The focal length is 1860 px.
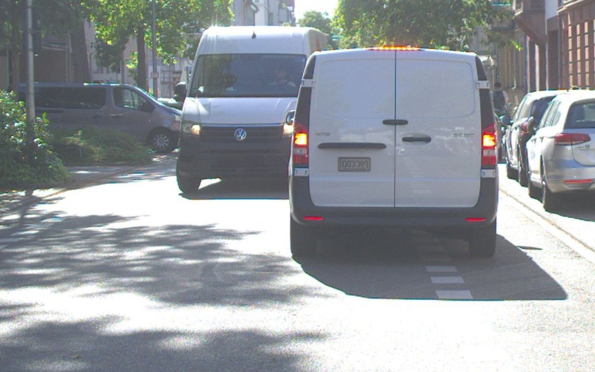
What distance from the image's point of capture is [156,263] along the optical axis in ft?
54.3

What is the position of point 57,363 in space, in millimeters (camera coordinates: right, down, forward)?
(-1363, 999, 10662)

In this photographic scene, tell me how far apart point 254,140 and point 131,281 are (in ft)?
40.8

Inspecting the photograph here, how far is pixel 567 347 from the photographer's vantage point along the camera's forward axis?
11.3 meters

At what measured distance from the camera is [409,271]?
1579cm

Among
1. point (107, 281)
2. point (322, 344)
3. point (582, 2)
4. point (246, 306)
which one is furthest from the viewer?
point (582, 2)

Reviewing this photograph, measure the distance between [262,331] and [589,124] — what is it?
11117mm

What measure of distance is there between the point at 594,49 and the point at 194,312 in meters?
45.0

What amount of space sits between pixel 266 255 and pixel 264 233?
2.66 metres

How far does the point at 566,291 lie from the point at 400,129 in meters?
2.48

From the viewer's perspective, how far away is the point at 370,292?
14.2 metres

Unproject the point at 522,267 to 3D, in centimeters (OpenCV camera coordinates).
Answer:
(197, 71, 1625)

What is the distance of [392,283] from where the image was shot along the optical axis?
1482 cm

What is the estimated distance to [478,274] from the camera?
15.6 meters

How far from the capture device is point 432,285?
48.0ft

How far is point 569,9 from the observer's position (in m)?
62.9

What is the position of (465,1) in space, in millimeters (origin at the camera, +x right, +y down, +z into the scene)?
(4842, -5290, 53486)

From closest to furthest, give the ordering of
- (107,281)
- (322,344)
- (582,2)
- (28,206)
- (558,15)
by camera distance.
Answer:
(322,344) → (107,281) → (28,206) → (582,2) → (558,15)

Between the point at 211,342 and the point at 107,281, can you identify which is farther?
the point at 107,281

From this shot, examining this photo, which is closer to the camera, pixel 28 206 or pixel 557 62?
pixel 28 206

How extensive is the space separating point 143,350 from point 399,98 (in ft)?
17.9

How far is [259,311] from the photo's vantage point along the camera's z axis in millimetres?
13053
